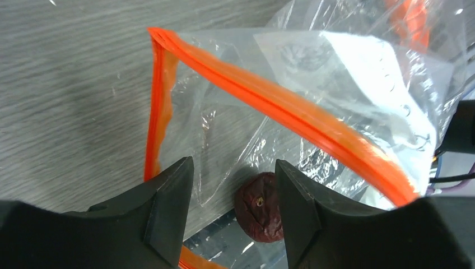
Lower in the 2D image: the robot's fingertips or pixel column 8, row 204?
pixel column 8, row 204

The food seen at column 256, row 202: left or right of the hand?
right

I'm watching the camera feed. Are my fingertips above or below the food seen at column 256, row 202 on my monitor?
above

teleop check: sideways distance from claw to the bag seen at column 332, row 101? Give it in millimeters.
96 mm to the right

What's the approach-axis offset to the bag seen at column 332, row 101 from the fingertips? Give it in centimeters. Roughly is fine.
9 cm

